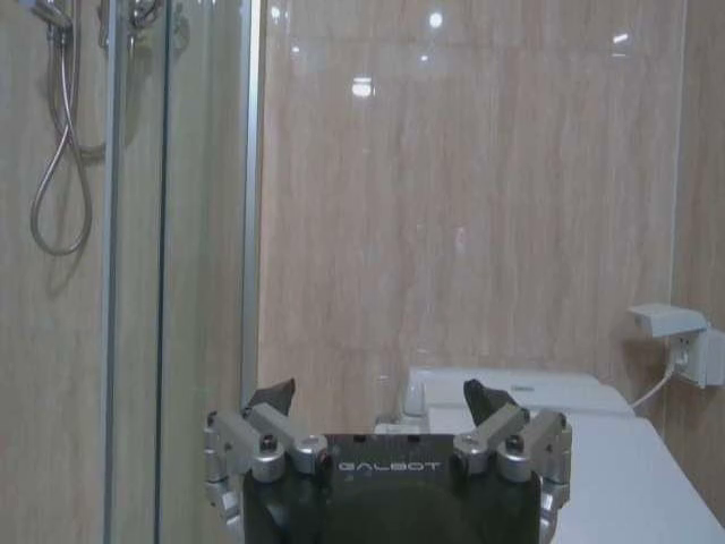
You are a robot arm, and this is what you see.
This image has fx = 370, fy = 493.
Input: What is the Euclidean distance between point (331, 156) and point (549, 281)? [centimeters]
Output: Straight line: 61.4 centimeters.
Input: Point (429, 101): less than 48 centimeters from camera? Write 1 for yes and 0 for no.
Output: 0
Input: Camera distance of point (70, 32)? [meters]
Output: It's about 0.888 meters away.
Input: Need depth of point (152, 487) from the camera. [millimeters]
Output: It's about 538 millimeters away.
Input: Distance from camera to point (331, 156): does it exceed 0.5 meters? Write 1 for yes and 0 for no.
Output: 1
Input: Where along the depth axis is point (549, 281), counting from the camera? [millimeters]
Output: I'd estimate 937 millimeters.
